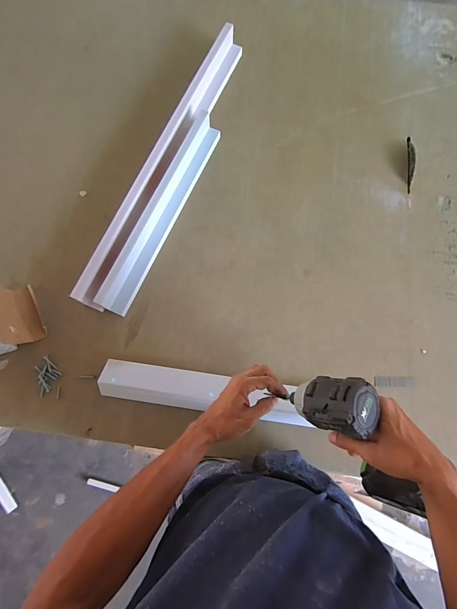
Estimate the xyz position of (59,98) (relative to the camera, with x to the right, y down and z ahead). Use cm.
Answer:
(-40.3, -49.2, 74.4)

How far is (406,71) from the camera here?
78.9cm

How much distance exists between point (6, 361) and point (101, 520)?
0.431 metres

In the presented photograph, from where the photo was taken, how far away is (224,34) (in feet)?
2.422

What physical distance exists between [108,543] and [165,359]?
0.336 m

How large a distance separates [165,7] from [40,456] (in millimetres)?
1645

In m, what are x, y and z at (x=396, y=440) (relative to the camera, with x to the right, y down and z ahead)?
(0.196, 0.158, 0.365)

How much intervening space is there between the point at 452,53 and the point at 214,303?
89.7 centimetres

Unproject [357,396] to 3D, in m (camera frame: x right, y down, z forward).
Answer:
(0.149, 0.107, 0.361)

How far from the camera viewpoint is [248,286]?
671 millimetres

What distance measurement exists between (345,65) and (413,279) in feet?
1.878

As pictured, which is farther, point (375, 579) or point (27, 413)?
point (27, 413)

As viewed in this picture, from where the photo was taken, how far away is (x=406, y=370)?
632 mm

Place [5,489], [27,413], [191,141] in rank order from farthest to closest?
[5,489] > [191,141] > [27,413]

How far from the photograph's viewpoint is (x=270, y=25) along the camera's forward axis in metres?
0.812

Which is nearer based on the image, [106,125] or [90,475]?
[106,125]

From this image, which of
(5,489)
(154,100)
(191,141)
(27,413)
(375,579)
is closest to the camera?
(375,579)

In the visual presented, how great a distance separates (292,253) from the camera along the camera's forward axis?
0.692m

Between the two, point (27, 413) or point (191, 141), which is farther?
point (191, 141)

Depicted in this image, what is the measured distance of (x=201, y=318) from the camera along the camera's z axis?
660 millimetres

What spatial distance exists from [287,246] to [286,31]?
594 millimetres

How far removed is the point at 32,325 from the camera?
633mm

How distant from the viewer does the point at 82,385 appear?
2.074ft
